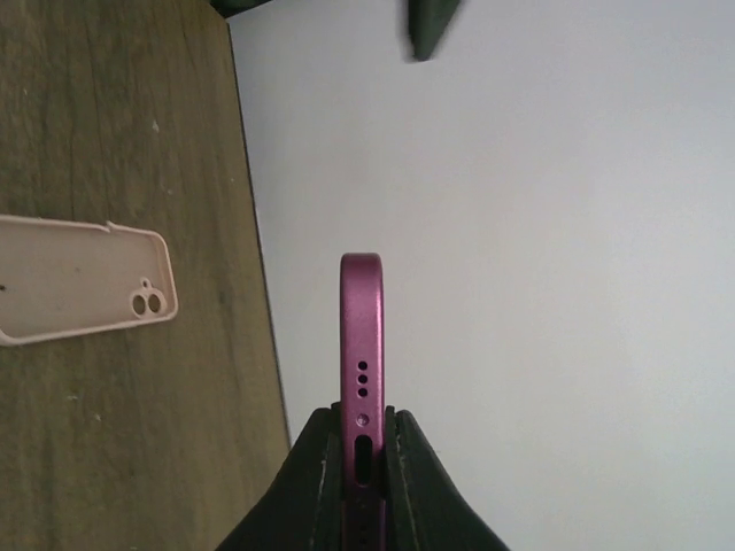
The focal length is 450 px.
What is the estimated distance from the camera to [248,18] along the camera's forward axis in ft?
2.099

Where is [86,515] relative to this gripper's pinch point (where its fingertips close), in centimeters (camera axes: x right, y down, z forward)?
(-18.0, 12.0, 18.9)

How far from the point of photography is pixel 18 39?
30.3 centimetres

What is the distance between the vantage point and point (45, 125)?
30.9 cm

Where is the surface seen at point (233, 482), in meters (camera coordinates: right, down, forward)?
(-0.128, 0.201, 0.432)

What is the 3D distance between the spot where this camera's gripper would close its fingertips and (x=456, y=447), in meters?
0.475

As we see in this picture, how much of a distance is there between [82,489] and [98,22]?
0.366 meters

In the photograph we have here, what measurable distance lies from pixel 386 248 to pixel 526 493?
1.070 ft

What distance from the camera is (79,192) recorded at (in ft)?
1.068

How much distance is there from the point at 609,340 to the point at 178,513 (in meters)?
0.453

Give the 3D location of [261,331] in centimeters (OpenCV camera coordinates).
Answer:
(-12.5, 6.7, 53.7)

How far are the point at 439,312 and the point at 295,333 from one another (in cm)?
19.1

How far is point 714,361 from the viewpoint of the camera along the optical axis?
0.456 meters

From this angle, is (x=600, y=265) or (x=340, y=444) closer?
(x=340, y=444)

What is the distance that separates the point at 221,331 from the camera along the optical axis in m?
0.460

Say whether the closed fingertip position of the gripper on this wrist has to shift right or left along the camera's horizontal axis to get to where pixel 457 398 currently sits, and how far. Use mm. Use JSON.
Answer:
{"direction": "right", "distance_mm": 108}

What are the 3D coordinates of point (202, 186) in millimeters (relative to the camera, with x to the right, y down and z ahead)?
(-174, -95, 477)

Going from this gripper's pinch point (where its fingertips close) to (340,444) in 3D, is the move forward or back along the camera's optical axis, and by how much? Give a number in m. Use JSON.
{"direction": "back", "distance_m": 0.017}

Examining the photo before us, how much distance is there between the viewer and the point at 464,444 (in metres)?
0.524

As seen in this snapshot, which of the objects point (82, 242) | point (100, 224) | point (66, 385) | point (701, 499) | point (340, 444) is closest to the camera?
point (340, 444)

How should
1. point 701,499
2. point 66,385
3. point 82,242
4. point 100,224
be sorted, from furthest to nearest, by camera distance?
point 701,499, point 100,224, point 82,242, point 66,385

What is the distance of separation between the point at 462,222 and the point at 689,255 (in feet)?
0.788

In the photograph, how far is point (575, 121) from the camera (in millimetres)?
507

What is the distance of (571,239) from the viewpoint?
1.648 feet

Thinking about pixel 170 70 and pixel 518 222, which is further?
pixel 518 222

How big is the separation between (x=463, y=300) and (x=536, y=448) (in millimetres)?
185

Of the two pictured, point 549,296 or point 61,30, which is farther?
point 549,296
